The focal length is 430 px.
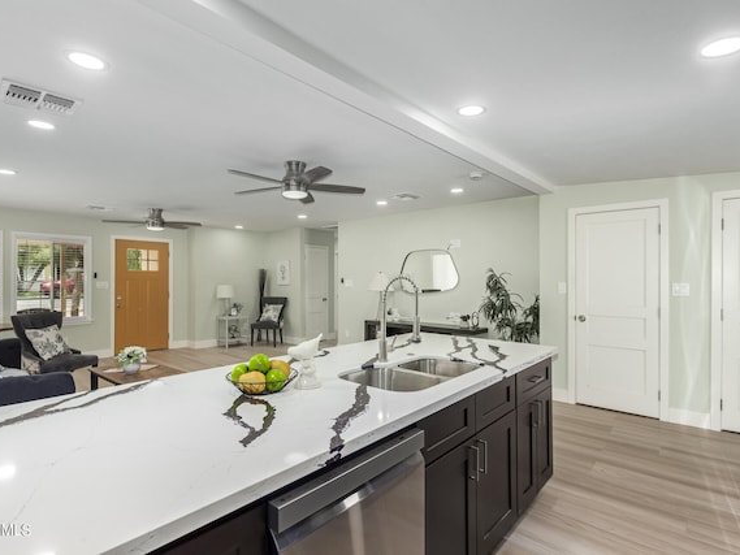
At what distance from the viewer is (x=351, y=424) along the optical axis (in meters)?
1.31

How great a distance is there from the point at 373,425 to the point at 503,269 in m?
4.44

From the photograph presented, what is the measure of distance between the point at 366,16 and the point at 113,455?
1666 millimetres

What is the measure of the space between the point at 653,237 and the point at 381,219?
3.60 meters

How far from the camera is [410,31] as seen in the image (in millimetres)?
1740

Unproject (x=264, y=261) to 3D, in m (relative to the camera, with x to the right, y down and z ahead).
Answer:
(-2.18, -0.32, 8.86)

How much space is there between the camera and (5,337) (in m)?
5.91

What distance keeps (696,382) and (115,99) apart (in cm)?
498

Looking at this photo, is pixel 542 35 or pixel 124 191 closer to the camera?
pixel 542 35

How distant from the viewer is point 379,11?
5.26 ft

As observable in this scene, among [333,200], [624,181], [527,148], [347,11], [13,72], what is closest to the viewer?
[347,11]

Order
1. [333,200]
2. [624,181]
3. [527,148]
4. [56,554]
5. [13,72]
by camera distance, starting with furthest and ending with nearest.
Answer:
[333,200] > [624,181] > [527,148] > [13,72] > [56,554]

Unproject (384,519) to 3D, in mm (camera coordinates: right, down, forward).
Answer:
(41, 721, 1289)

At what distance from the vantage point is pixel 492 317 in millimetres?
5029

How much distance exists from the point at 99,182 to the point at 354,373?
368 centimetres

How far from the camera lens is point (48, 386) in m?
1.96

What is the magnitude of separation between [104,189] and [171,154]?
1.77 m

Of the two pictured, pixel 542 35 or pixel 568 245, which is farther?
pixel 568 245

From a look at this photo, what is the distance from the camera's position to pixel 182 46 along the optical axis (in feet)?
5.93

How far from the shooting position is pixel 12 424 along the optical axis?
49.4 inches

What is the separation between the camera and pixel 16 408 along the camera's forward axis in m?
1.41

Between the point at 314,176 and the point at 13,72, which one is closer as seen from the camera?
the point at 13,72

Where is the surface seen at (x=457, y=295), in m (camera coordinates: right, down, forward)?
(1.16, 0.24, 5.82)
